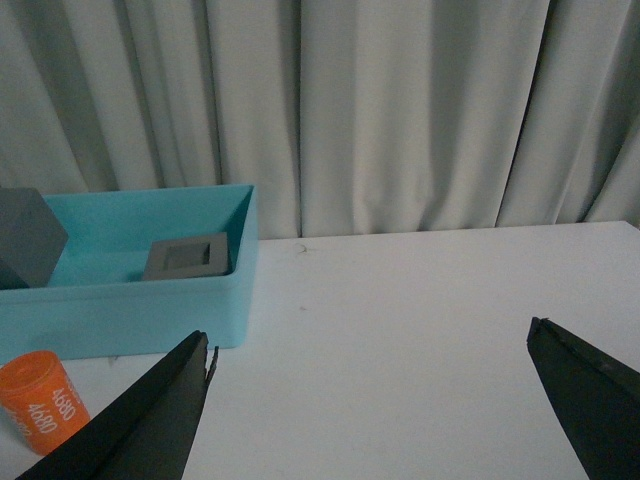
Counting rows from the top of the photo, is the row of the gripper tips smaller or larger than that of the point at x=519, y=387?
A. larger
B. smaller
B. smaller
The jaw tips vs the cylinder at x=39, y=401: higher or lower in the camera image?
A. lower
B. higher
B. higher
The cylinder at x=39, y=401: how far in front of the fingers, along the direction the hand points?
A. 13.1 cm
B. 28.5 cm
A. 13.1 cm
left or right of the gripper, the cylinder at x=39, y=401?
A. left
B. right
A. left
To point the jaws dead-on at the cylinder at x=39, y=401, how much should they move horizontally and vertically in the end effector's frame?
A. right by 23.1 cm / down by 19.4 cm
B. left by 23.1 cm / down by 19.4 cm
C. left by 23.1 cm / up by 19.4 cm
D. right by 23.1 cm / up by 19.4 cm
B. left by 23.1 cm / down by 19.4 cm
